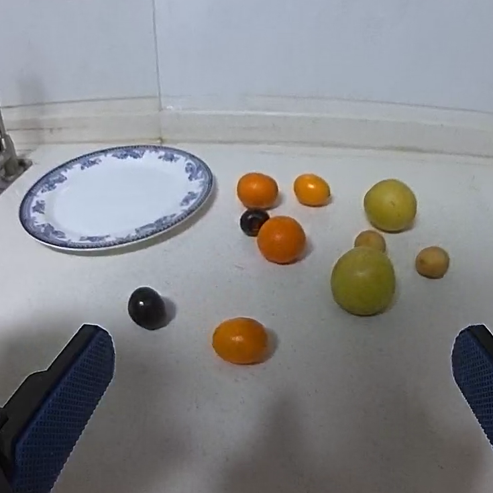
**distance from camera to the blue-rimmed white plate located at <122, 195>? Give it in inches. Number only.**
16.5

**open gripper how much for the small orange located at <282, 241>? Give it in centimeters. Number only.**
3.8

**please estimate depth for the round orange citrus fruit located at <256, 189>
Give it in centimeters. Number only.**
39.0

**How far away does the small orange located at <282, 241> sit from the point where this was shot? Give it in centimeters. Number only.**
32.1

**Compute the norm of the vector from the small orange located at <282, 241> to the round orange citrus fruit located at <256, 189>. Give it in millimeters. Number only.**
85

